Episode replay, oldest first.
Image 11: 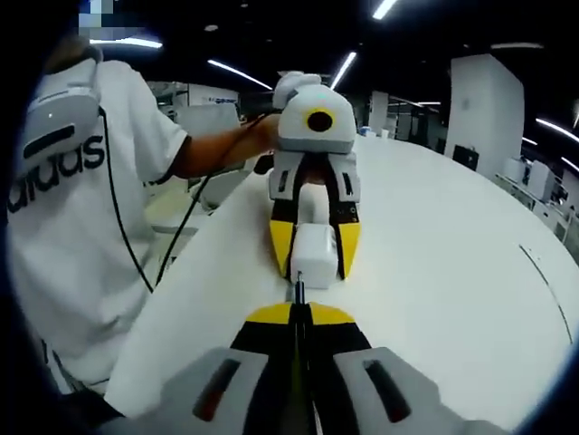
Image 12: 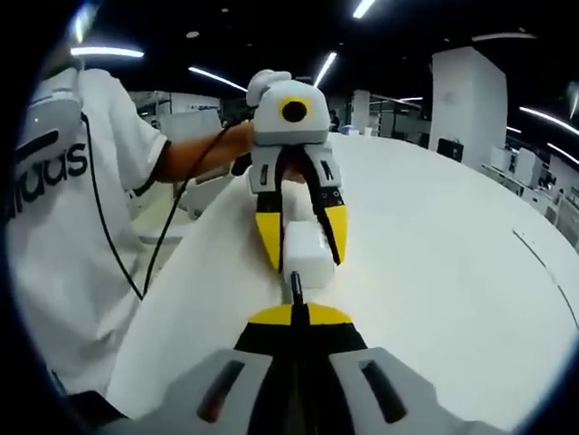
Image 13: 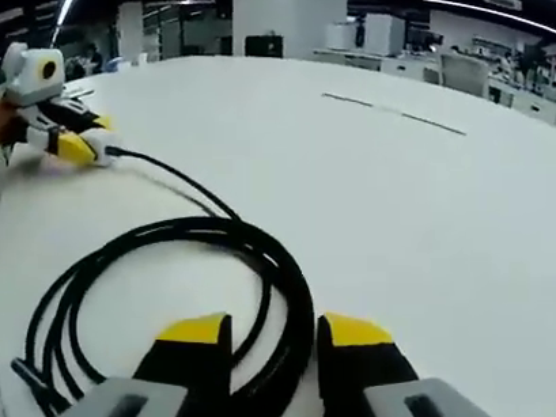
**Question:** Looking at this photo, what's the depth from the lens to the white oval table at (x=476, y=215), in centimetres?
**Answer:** Maybe 20.0 cm.

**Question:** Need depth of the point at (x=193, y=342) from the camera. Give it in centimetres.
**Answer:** Close to 8.6 cm.

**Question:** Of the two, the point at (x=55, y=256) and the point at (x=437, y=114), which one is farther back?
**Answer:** The point at (x=437, y=114) is the more distant one.

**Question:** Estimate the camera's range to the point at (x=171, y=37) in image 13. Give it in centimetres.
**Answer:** 515.9 cm from the camera.

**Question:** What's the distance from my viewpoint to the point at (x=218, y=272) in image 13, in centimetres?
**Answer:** Its depth is about 15.6 cm.

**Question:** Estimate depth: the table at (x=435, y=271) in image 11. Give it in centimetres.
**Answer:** Approximately 16.6 cm.

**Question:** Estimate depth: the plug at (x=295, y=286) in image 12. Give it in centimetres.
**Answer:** 12.8 cm, roughly.

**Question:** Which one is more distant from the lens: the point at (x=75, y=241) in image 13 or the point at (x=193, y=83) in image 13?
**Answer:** The point at (x=193, y=83) in image 13 lies farther out.

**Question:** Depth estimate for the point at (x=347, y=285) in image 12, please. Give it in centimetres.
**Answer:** The depth is 14.8 cm.

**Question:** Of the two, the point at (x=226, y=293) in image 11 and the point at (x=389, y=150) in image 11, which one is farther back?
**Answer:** That would be the point at (x=389, y=150) in image 11.

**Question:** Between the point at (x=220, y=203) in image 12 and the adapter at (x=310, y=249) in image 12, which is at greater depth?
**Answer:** The point at (x=220, y=203) in image 12 is the more distant one.

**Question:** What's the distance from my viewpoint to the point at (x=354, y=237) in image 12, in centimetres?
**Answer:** Close to 20.8 cm.

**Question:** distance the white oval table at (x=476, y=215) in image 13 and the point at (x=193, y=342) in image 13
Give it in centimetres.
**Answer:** It's about 22.9 cm.

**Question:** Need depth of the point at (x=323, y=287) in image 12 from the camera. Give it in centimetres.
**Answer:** Close to 14.6 cm.

